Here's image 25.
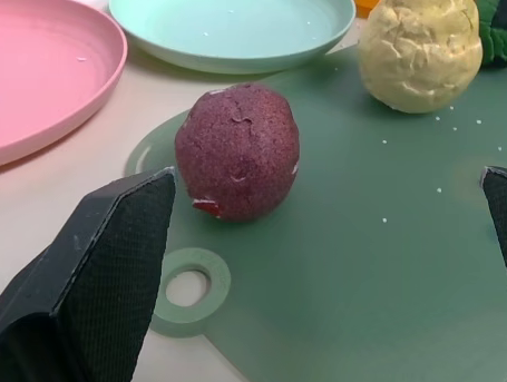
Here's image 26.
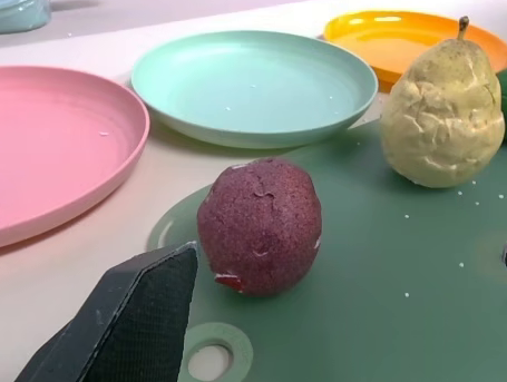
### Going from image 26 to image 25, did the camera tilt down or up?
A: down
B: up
A

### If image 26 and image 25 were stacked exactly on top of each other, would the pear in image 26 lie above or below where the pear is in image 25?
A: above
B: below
B

